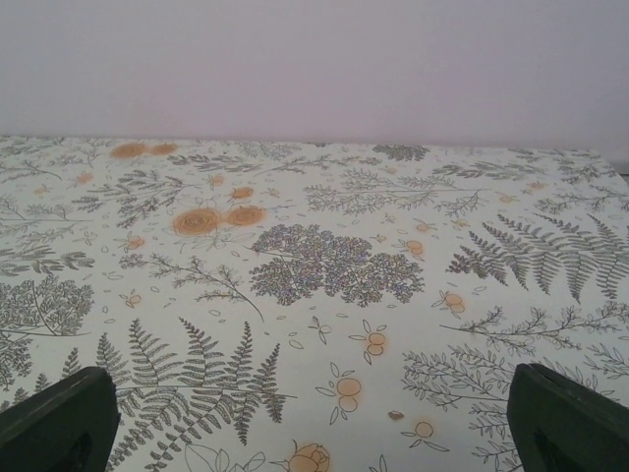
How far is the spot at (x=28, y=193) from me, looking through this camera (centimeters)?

Somewhere near 40.3 cm.

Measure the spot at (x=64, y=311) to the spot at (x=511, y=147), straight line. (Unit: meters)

About 0.443 m.

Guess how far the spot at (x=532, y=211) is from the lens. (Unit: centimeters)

That's 34.9 cm.

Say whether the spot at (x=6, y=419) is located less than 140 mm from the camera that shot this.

yes

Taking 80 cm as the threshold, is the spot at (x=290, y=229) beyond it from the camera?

no

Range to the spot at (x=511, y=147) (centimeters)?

Somewhere near 45.5 cm.

